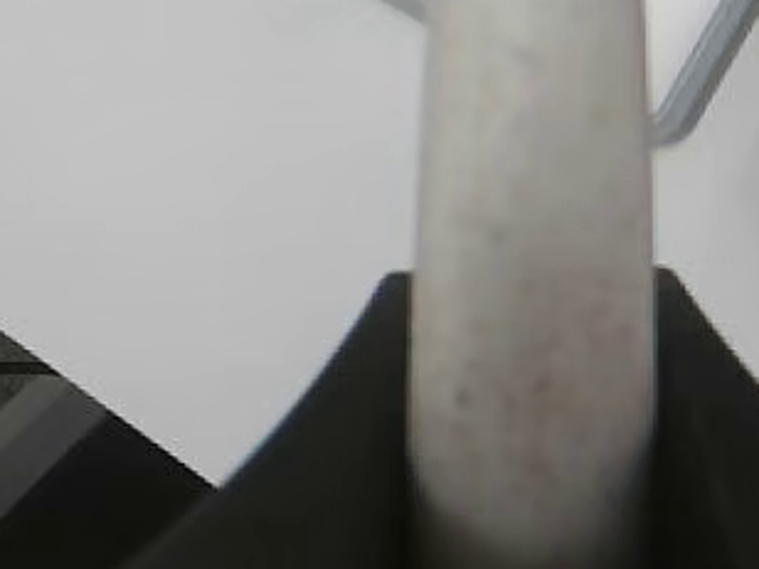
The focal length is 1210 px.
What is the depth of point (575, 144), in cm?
8.8
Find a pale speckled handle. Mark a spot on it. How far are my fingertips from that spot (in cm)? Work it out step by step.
Where the fingertips would meet: at (533, 368), depth ~ 12.1 cm
Pale speckled handle: at (531, 370), depth ~ 8.6 cm
Forward = object depth - fingertip depth = 8.6 - 12.1 = -3.5 cm
Right of the fingertips ~ 0.0 cm
Down from the fingertips ~ -0.7 cm
Total distance = sqrt(forward**2 + right**2 + down**2) = sqrt((-3.5)**2 + 0.0**2 + (-0.7)**2) = 3.6 cm
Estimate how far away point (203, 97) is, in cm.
37.2
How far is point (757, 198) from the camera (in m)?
0.334
